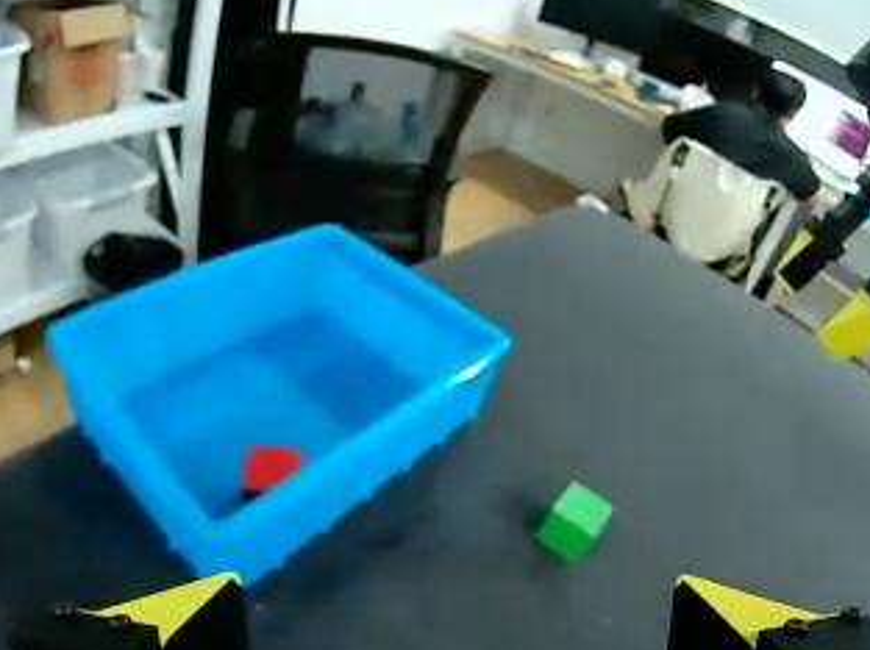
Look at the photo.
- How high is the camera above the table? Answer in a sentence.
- The camera is 27.0 centimetres above the table.
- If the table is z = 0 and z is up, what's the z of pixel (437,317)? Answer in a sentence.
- Measured up from the table, pixel (437,317) is at 6.1 centimetres.
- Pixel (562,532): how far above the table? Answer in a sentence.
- Relative to the table, the height of pixel (562,532) is 1.6 centimetres.
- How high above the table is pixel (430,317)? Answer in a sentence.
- Measured up from the table, pixel (430,317) is at 5.8 centimetres.
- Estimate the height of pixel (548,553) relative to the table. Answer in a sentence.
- Measured up from the table, pixel (548,553) is at 0.0 centimetres.
